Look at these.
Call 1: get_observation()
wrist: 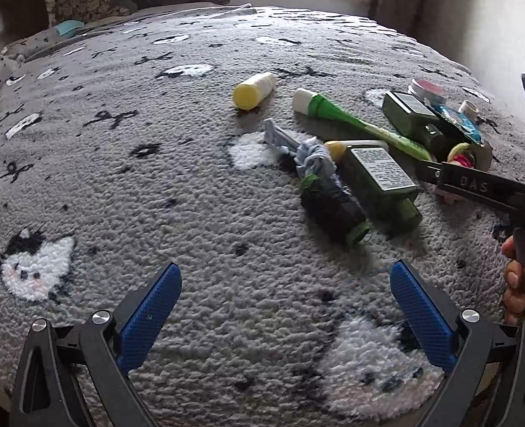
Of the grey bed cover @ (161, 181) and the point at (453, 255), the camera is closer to the point at (453, 255).
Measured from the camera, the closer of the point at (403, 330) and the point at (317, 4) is the point at (403, 330).
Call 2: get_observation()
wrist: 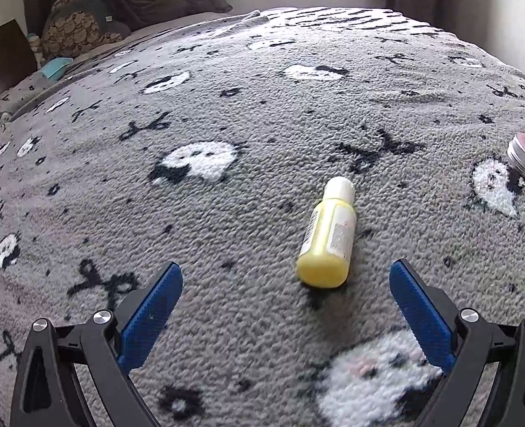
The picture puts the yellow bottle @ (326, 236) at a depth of 146 mm.
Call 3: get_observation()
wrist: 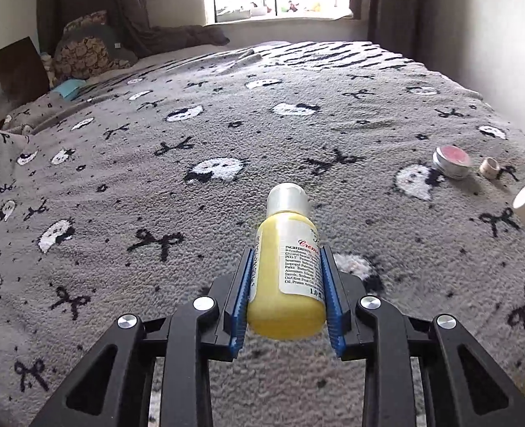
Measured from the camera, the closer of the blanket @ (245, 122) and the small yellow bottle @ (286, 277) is the small yellow bottle.
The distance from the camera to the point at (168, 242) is 309 mm.
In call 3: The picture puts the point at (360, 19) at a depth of 1226 mm.
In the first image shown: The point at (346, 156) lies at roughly 199 mm from the camera.
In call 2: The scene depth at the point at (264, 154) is 236 mm.
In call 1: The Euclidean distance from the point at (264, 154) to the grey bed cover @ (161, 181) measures 90 mm.
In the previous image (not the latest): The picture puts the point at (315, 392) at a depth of 116 mm.
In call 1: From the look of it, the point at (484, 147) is 180 mm from the camera.
